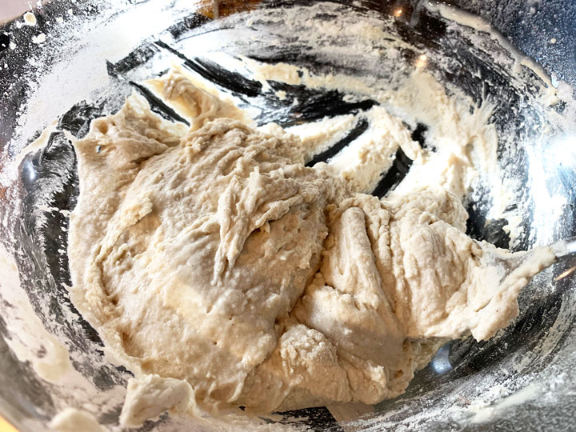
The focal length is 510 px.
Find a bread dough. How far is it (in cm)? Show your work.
Pixel: (269, 260)
Endpoints: (77, 208), (505, 324)
Apparent span = √((505 - 77)² + (324 - 208)²) = 443 px
Physical span ≈ 20.0 cm
Depth = focal length × physical span / apparent span = 510 × 20.0 / 443 = 23.0 cm
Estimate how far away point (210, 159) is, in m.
0.25
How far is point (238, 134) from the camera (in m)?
0.27
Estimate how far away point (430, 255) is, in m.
0.23
